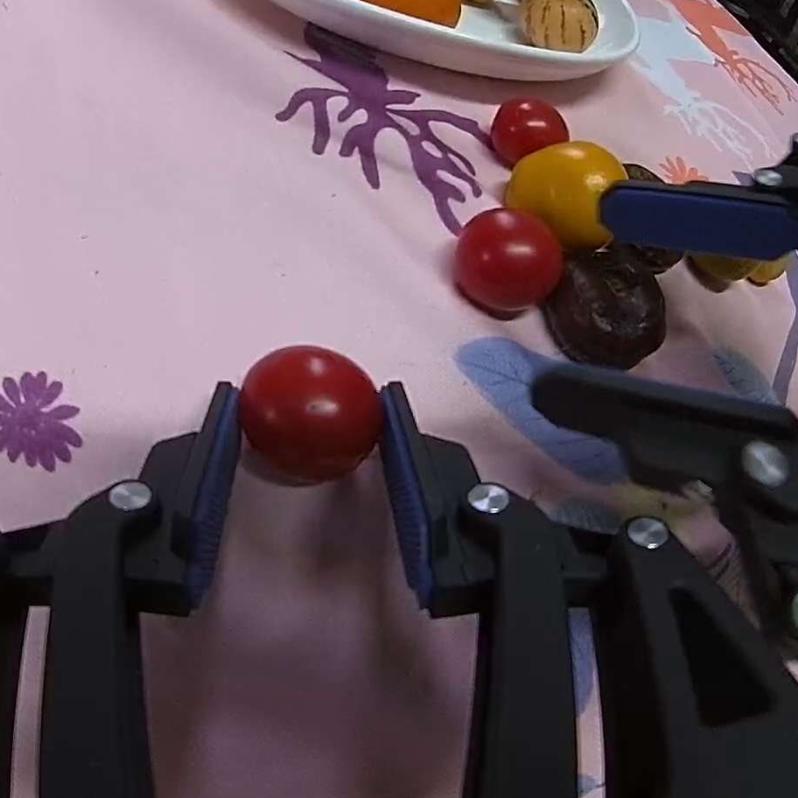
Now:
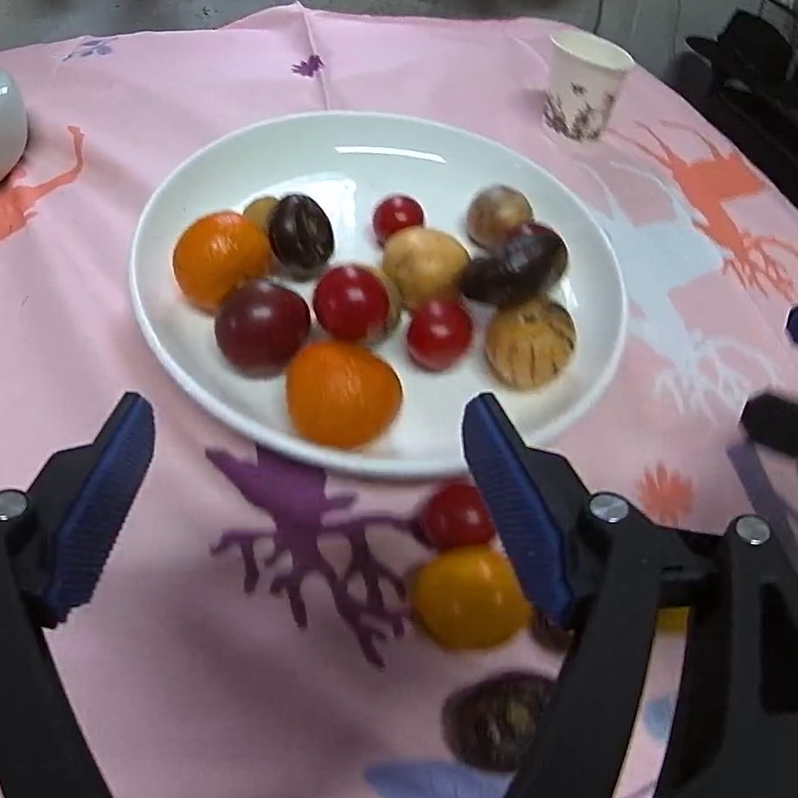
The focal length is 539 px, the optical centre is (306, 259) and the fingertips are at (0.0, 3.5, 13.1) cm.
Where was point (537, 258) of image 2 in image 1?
out of view
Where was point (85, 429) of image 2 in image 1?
[154, 25]
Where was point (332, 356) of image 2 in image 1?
out of view
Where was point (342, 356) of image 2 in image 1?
out of view
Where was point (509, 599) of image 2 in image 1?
[608, 174]
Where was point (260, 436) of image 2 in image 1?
[336, 11]
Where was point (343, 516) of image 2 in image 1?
[406, 108]
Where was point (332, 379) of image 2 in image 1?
out of view
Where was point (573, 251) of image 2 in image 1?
out of view
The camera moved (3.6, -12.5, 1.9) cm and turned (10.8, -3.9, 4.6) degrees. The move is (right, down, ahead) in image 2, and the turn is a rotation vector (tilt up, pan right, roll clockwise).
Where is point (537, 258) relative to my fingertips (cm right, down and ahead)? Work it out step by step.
Same point in image 1: out of view, so can't triangulate
Depth ≈ 21.4 cm
Right of the camera ≈ 9.8 cm
Down from the camera ≈ 0.0 cm
From the fingertips = (right, down, depth) - fingertips = (9.8, 0.0, 21.4) - (0.0, 3.5, 13.1) = (9.8, -3.5, 8.3) cm
Is that point where the fingertips would close? no
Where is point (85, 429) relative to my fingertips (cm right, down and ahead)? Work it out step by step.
Same point in image 1: (154, 25)
Lens distortion: too large to triangulate
Depth ≈ 21.1 cm
Right of the camera ≈ -9.6 cm
Down from the camera ≈ 7.4 cm
From the fingertips = (right, down, depth) - fingertips = (-9.6, 7.4, 21.1) - (0.0, 3.5, 13.1) = (-9.6, 3.9, 8.0) cm
Is that point where the fingertips would close? no
